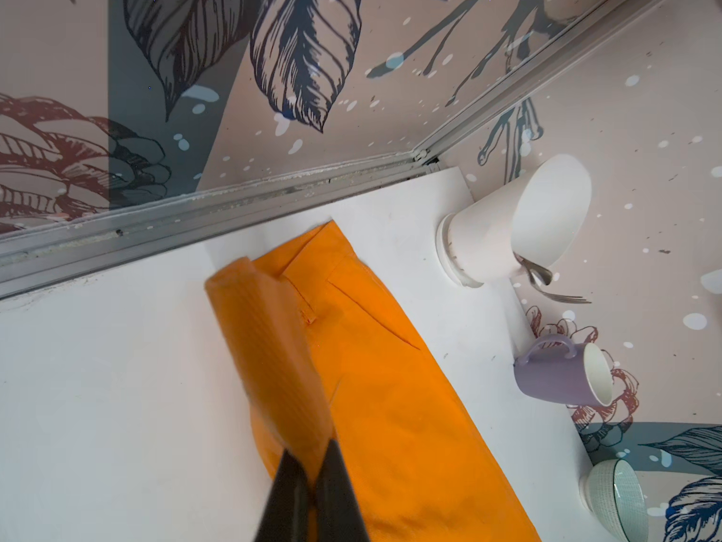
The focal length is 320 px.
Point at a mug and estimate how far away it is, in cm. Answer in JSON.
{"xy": [562, 373], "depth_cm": 45.2}
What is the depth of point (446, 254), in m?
0.474
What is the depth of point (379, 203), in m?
0.447
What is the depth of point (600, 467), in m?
0.512
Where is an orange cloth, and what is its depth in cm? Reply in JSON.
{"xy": [439, 503], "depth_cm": 36.0}
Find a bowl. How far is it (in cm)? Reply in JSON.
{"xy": [609, 487], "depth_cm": 47.8}
